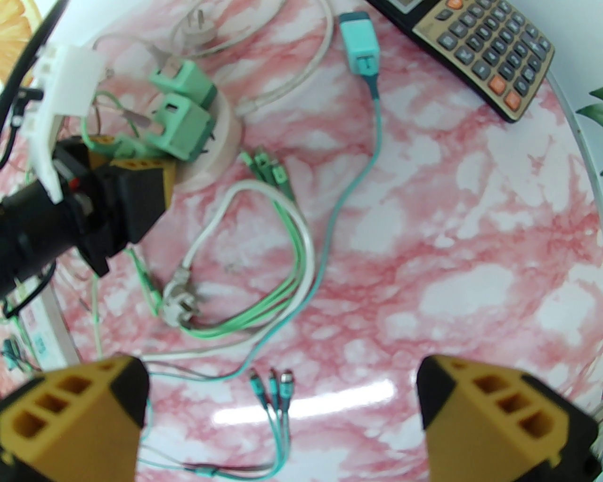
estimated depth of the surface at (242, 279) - 257 millimeters.
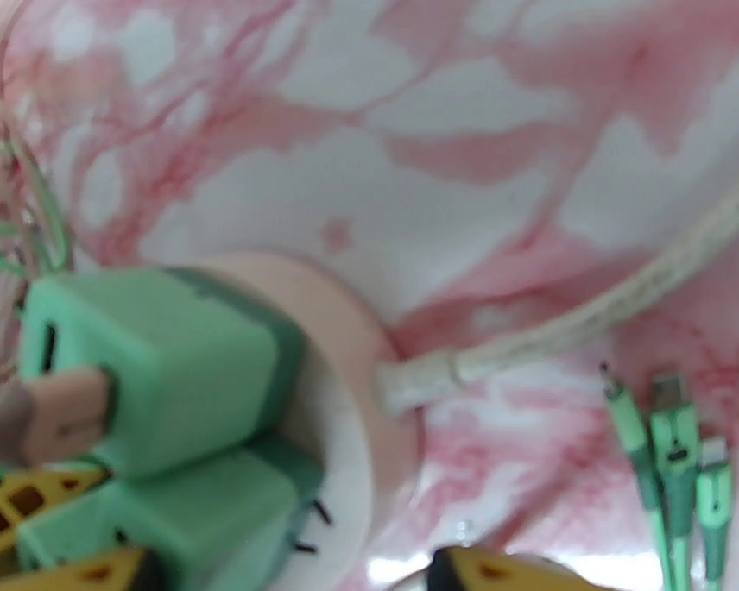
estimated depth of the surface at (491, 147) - 127 millimeters.
